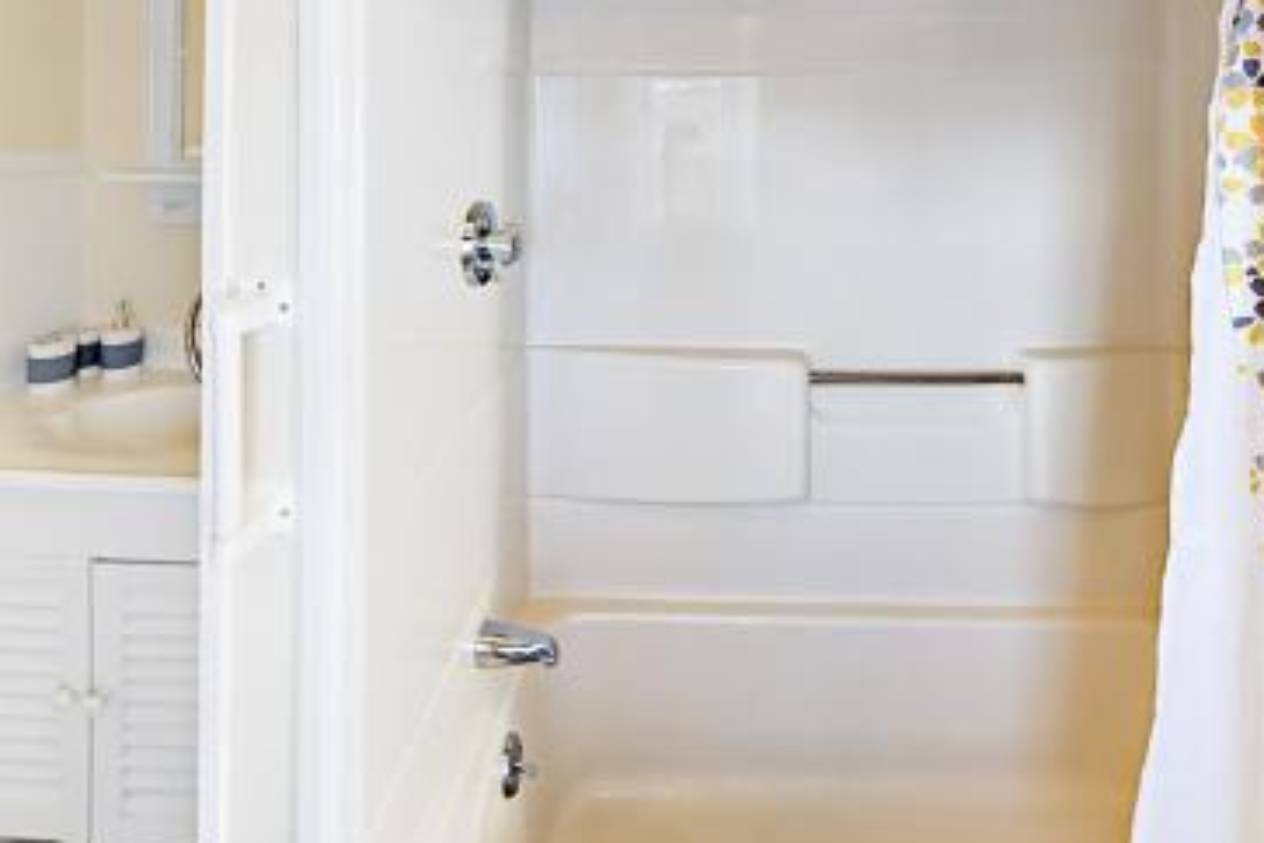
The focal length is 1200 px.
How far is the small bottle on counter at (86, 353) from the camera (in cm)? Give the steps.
Opposite edges: (88, 327), (88, 379)
Real span ≈ 9.3 cm
Span in the image = 379 - 327 = 52 px
Depth = focal length * real span / span in the image = 1200 * 9.3 / 52 = 214.6 cm
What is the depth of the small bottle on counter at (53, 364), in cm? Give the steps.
Opposite edges: (51, 334), (51, 393)
Real span ≈ 10.0 cm
Span in the image = 393 - 334 = 59 px
Depth = focal length * real span / span in the image = 1200 * 10.0 / 59 = 203.4 cm
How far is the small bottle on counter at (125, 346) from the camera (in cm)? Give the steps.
Opposite edges: (122, 298), (122, 383)
Real span ≈ 15.2 cm
Span in the image = 383 - 298 = 85 px
Depth = focal length * real span / span in the image = 1200 * 15.2 / 85 = 214.6 cm
